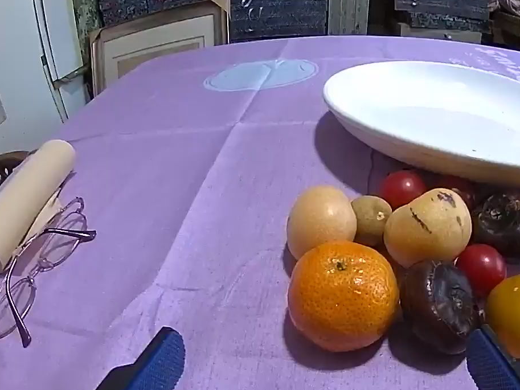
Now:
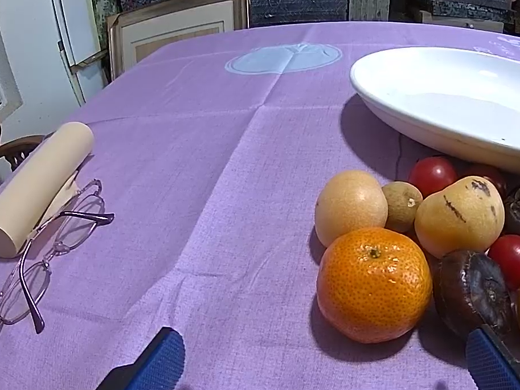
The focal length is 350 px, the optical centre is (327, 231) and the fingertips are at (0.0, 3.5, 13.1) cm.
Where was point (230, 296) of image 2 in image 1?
[207, 309]
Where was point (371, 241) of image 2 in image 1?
[338, 254]
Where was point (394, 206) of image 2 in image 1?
[363, 220]
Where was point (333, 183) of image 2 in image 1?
[303, 199]
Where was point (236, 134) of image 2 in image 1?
[213, 151]
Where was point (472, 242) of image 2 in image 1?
[438, 253]
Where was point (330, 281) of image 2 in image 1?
[299, 293]
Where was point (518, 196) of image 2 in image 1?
[486, 206]
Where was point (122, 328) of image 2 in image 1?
[105, 340]
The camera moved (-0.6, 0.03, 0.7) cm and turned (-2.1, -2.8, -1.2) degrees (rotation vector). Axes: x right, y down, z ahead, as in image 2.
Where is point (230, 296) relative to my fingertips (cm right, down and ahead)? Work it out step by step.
In image 1: (207, 309)
Lens distortion: small
Corrected for the turn = (207, 309) rotated by (2.1, 2.8, 1.2) degrees = (225, 292)
Disparity in x = 225 - 230 = -5 px, too small to triangulate
Depth ≈ 16.8 cm
Right of the camera ≈ -4.8 cm
Down from the camera ≈ 3.3 cm
Offset = (right, down, depth) - fingertips = (-4.8, 3.3, 16.8) - (0.0, 3.5, 13.1) = (-4.8, -0.2, 3.7) cm
Between the fingers? no
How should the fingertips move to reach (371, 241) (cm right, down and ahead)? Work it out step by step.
In image 1: (338, 254)
Lens distortion: small
Corrected for the turn = (338, 254) rotated by (2.1, 2.8, 1.2) degrees = (355, 242)
Disparity in x = 355 - 371 = -16 px
Pixels from centre = 355 - 327 = 28 px
Depth = (focal length * move right - pixels from centre * move ahead) / disparity = (350 * (-0.6) - 28 * 0.7) / (-16) = (-210 - 19.6) / (-16) = -229.6 / (-16) = 14.3 cm
Right of the camera = (x - centre x) * depth / focal length = (371 - 327) * 14.3 / 350 = 1.8 cm
Down from the camera = (y - centre y) * depth / focal length = (241 - 231) * 14.3 / 350 = 0.4 cm
Offset = (right, down, depth) - fingertips = (1.8, 0.4, 14.3) - (0.0, 3.5, 13.1) = (1.8, -3.1, 1.2) cm
Between the fingers? no
